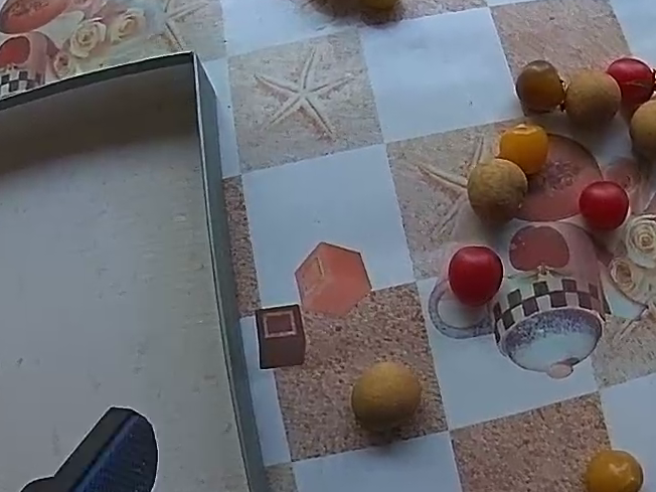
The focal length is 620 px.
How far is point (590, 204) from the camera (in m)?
0.26
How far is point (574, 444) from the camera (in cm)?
24.6
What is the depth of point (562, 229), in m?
0.27
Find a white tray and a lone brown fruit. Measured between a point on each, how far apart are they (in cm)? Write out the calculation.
White tray: pixel (33, 354), depth ≈ 24.5 cm
Lone brown fruit: pixel (385, 396), depth ≈ 23.0 cm
Offset across the image ≈ 16.4 cm
Depth offset = 24.5 − 23.0 = 1.5 cm
Straight-line distance = √(offset across the image² + depth offset²) = √(16.4² + 1.5²) = 16.5 cm
